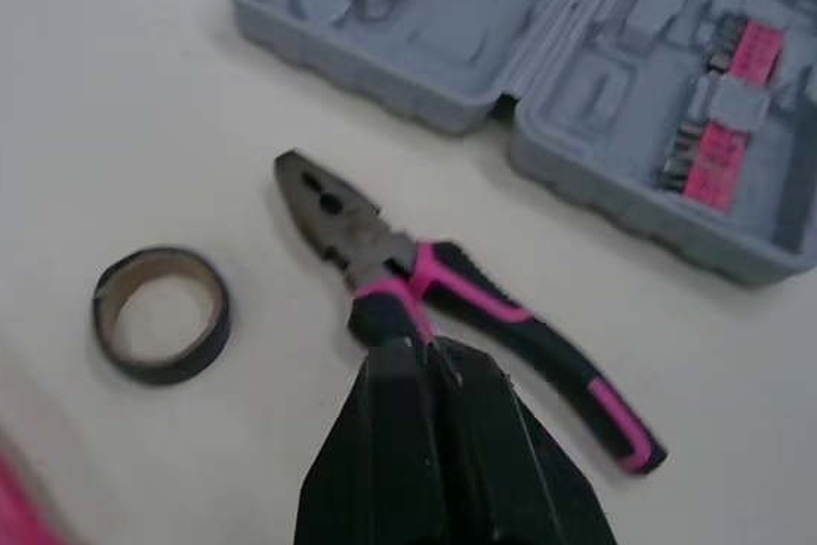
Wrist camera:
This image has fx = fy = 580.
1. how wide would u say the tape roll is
Approx. 41 mm.
